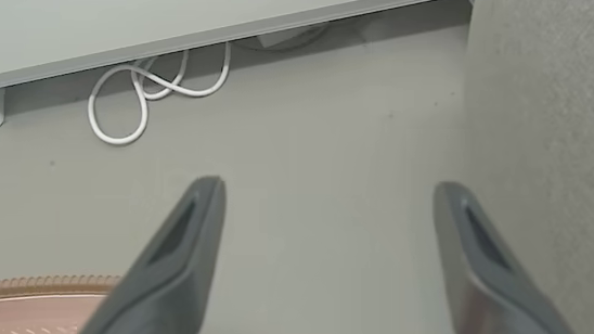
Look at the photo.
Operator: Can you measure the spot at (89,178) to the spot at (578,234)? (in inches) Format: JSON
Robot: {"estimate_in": 22.6}
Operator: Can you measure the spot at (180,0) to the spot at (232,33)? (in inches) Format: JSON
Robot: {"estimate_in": 2.8}
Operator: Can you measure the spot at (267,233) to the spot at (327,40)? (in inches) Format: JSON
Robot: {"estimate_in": 12.2}
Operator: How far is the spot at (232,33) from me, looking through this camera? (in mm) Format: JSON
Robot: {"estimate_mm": 660}
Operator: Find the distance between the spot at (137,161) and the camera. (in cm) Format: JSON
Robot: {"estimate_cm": 64.9}
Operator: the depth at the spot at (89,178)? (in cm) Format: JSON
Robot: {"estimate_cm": 64.5}
